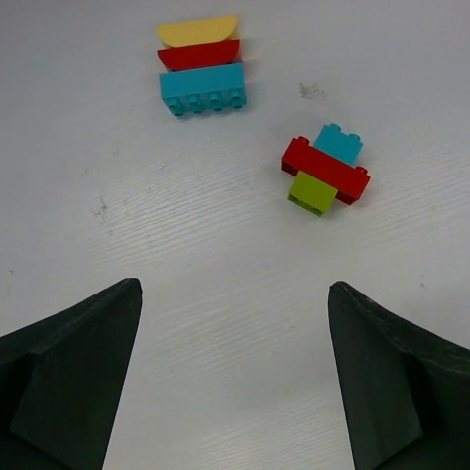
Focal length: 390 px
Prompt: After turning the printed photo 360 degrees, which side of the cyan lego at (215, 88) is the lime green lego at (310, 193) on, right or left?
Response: right

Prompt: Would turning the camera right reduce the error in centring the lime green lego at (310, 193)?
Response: yes

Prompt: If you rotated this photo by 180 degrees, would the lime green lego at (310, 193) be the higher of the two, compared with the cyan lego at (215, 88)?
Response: yes

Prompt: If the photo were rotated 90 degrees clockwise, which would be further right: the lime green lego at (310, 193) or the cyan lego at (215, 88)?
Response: the cyan lego

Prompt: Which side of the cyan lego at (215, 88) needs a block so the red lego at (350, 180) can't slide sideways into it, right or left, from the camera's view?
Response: right

